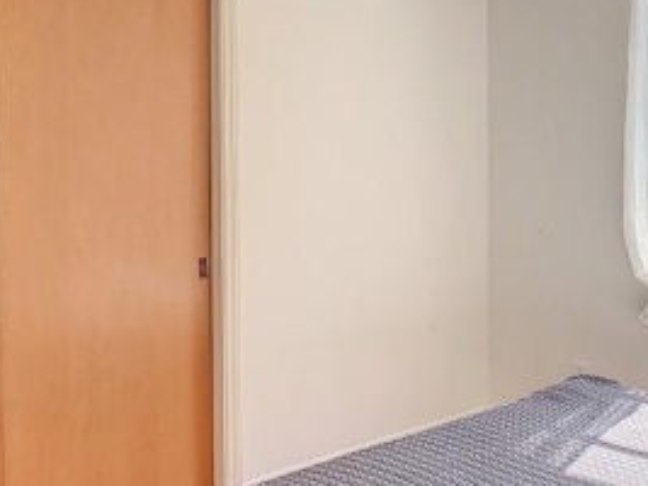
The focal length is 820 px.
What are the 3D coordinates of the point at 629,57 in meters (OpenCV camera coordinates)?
(1.24, -0.76, 3.15)

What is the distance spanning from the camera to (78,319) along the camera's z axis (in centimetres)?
296

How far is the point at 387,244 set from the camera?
144 inches

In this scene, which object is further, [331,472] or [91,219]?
[91,219]

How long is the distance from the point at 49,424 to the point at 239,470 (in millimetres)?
709

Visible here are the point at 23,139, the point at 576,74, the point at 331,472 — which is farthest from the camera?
the point at 576,74

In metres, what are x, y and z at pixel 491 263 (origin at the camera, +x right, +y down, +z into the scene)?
(0.84, 0.10, 3.98)

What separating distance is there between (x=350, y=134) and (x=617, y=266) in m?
1.27

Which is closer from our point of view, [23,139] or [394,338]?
[23,139]

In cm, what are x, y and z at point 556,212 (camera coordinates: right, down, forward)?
(107, -14, 362)

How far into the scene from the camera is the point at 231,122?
313 centimetres

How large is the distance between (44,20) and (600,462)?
2.20 m

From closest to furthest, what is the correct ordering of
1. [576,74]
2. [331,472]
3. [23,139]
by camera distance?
[331,472], [23,139], [576,74]

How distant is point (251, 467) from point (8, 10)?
1825 millimetres

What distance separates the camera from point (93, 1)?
2.91m

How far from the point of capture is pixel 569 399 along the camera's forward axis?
2.42m

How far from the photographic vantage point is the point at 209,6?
3.15 meters

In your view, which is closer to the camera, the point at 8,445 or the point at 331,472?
the point at 331,472

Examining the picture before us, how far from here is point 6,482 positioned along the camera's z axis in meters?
2.86

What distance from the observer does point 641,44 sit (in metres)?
3.08

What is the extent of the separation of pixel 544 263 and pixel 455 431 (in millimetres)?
1661

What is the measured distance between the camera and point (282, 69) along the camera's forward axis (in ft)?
10.7

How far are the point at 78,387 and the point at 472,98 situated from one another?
84.2 inches
